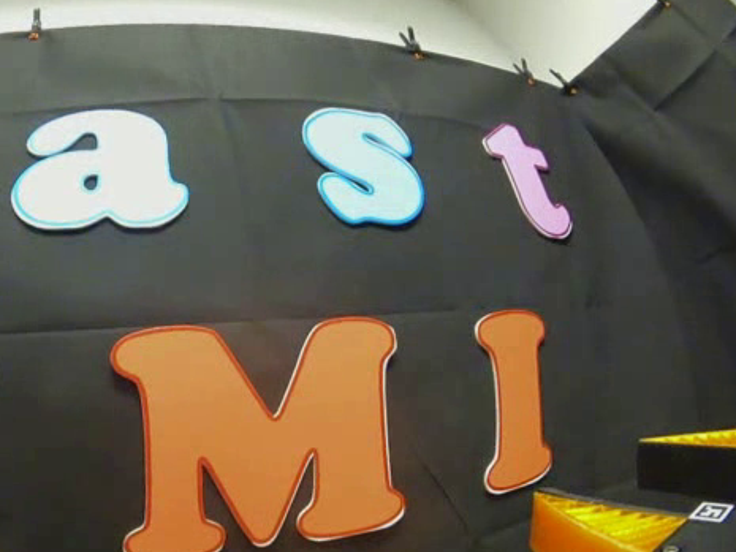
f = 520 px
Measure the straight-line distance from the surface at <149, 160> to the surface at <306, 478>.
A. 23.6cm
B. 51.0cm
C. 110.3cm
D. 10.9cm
B
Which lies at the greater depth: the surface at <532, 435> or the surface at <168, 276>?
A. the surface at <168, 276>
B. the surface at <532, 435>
B
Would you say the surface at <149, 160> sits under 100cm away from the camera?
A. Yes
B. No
A
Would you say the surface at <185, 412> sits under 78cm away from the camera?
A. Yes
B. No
A
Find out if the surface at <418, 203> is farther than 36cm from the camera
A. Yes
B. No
A
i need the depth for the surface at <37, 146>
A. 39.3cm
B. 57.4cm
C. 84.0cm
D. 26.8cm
B
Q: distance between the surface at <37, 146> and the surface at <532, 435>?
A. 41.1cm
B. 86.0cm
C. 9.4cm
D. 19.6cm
B
